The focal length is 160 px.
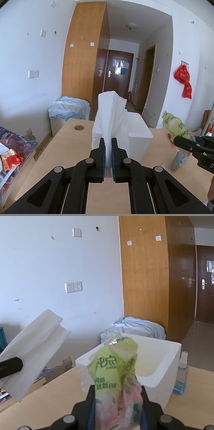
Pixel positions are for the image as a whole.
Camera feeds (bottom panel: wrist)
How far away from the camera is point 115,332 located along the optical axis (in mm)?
1611

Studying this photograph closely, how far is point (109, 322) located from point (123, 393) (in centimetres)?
166.5

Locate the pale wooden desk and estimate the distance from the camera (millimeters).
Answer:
(204, 405), 307 millimeters

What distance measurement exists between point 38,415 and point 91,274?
4.376 ft

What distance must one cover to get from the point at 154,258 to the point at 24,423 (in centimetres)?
173.3

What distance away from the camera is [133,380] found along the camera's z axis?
4.15 inches

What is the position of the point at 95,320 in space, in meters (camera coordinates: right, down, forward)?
(-0.120, -0.029, 1.578)

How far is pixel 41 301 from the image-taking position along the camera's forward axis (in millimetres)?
1097

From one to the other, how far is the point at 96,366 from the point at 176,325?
6.794 feet

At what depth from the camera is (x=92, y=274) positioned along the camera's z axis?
1.47 m

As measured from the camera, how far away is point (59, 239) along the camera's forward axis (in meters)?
1.12

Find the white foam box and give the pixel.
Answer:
(156,360)

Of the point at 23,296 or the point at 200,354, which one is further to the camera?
the point at 200,354

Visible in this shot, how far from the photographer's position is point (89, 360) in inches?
11.64

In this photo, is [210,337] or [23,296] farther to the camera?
[210,337]

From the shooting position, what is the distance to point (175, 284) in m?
1.72

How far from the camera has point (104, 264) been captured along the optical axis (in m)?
1.57

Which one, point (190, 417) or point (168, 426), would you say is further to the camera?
point (190, 417)

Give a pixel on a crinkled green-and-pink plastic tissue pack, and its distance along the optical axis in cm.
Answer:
[116,385], 9.8 cm

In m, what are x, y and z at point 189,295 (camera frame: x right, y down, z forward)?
(1.533, -0.579, 2.589)
